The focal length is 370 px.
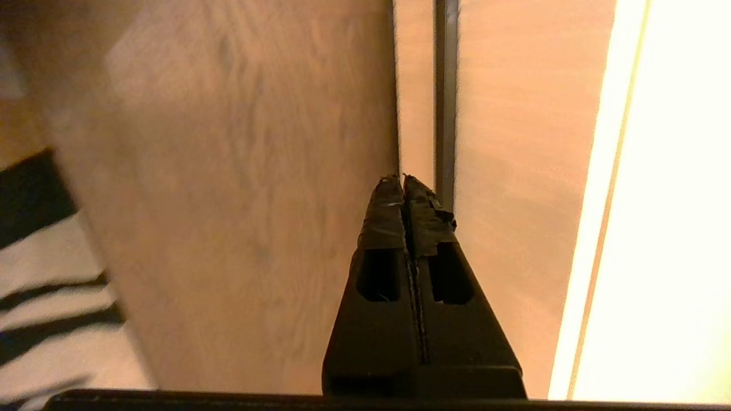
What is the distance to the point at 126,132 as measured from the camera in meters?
0.50

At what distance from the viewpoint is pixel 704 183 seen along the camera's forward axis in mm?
251

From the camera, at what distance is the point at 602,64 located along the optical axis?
0.665ft

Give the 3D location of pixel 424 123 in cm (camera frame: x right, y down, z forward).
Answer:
(6.6, -9.7, 43.0)

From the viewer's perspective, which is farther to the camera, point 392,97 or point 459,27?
point 392,97

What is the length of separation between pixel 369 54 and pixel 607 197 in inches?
17.53

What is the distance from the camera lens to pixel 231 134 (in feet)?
1.79

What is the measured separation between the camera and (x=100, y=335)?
581 millimetres

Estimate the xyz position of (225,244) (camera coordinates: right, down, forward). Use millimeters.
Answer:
(-232, 62, 598)

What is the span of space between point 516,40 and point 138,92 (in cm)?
47.7

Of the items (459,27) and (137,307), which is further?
(137,307)

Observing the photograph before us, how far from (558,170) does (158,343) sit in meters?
0.67

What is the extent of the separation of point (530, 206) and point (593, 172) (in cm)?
6.2

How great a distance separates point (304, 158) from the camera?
0.60m

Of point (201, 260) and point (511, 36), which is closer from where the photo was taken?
point (511, 36)

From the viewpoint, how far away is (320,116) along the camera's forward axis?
584mm

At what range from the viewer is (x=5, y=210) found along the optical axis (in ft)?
1.59

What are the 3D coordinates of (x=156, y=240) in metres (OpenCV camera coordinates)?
(-0.325, 0.054, 0.561)

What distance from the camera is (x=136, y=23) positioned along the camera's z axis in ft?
1.53

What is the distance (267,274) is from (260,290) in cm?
3.2

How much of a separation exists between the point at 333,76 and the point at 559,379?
488 millimetres
